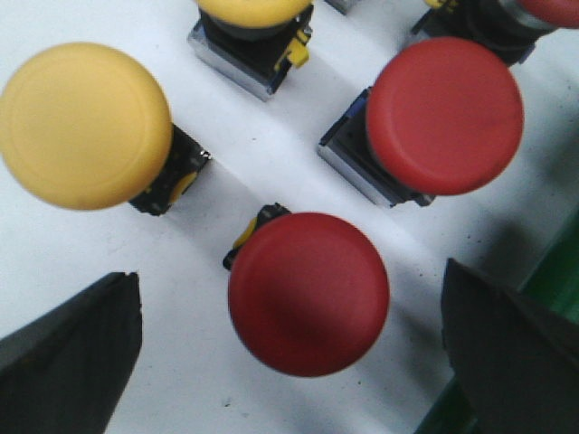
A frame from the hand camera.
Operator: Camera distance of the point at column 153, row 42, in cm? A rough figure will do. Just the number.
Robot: 18
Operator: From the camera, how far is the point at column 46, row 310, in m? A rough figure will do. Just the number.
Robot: 0.17
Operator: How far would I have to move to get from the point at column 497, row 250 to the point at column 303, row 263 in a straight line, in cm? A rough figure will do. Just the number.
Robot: 12
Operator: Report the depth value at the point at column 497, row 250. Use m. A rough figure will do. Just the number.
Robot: 0.18
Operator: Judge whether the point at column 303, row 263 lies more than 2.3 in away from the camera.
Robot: Yes
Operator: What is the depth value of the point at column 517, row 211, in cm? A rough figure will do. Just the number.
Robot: 18
